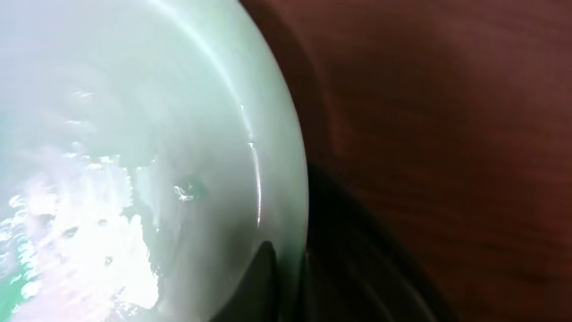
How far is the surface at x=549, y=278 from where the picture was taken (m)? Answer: 0.129 metres
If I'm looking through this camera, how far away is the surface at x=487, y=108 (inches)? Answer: 5.6 inches
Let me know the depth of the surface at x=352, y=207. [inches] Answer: 4.6 inches
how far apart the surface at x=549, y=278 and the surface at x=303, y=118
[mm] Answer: 131 millimetres
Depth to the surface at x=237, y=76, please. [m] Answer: 0.110 metres
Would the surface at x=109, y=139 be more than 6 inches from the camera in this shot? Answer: no
